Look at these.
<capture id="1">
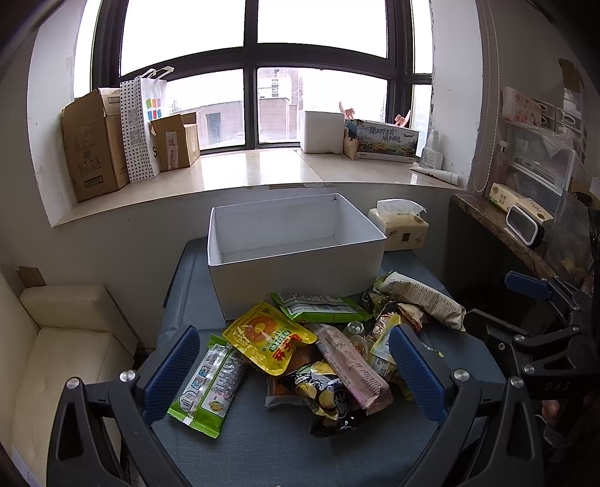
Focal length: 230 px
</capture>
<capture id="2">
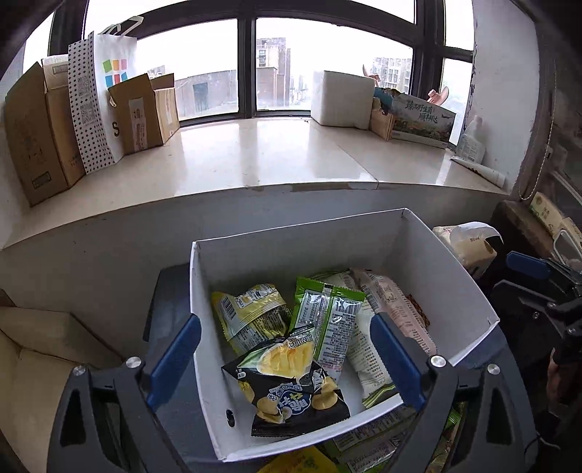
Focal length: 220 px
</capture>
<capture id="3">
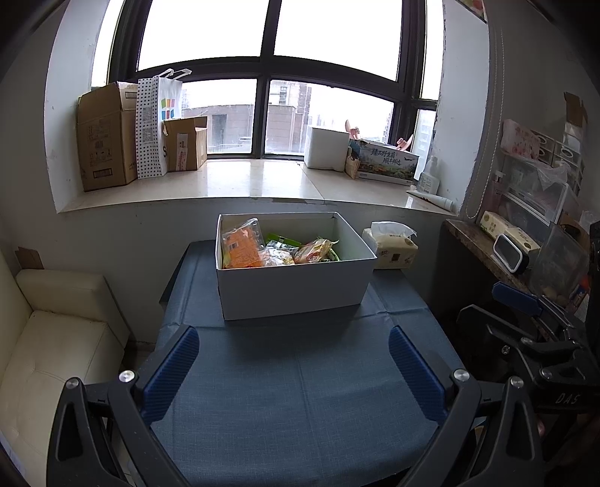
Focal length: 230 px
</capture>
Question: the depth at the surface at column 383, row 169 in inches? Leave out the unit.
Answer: 34.7

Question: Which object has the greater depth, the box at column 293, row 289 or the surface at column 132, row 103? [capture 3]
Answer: surface at column 132, row 103

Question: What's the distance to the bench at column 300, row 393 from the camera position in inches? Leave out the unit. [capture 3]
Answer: 12.0

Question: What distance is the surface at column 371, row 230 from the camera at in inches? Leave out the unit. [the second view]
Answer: 11.3

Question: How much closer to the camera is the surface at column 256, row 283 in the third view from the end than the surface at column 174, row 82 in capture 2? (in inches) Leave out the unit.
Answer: 7.8

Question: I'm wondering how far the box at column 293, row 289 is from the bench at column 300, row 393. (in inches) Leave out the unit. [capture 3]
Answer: 7.0

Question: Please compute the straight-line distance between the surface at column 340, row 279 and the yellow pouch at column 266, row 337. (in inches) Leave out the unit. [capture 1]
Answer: 6.4

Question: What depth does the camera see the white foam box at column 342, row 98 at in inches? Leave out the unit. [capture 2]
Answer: 20.6

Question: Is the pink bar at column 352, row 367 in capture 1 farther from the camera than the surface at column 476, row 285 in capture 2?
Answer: Yes.

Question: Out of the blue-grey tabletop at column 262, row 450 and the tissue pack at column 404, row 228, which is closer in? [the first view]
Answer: blue-grey tabletop

